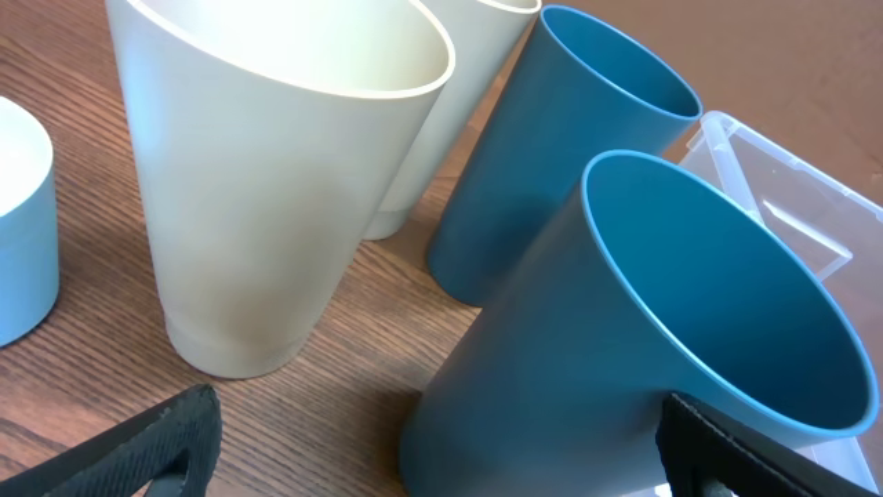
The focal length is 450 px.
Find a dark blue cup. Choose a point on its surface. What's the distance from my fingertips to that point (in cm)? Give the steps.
Where the fingertips would meet: at (439, 409), depth ≈ 9.5 cm
Dark blue cup: at (596, 98), depth ≈ 18.9 cm
Ahead = object depth - fingertip depth = 18.9 - 9.5 = 9.4 cm
Right of the fingertips ≈ 6.6 cm
Down from the fingertips ≈ -9.8 cm
Straight-line distance = √(ahead² + right² + down²) = √(9.4² + 6.6² + (-9.8)²) = 15.1 cm
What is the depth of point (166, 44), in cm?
9.3
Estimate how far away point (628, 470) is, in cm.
11.4
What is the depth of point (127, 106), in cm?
11.7
